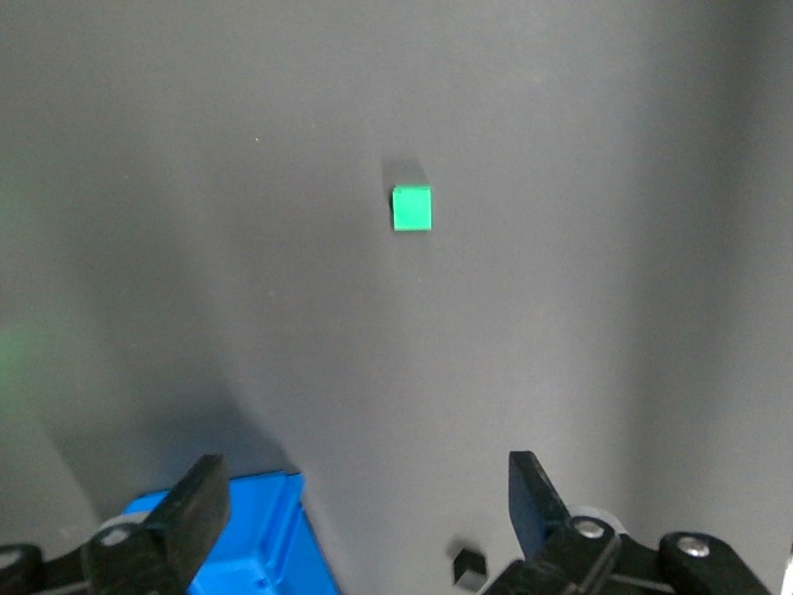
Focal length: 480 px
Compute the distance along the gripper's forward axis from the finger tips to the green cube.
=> 31.6 cm
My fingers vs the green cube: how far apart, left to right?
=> Right by 2.1 cm
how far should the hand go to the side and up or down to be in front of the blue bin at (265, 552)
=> Left by 13.2 cm, then down by 23.0 cm
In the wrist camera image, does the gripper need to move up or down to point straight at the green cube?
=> Up
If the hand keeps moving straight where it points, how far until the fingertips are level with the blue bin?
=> 32.0 cm
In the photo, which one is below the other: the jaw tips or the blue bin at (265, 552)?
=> The blue bin at (265, 552)
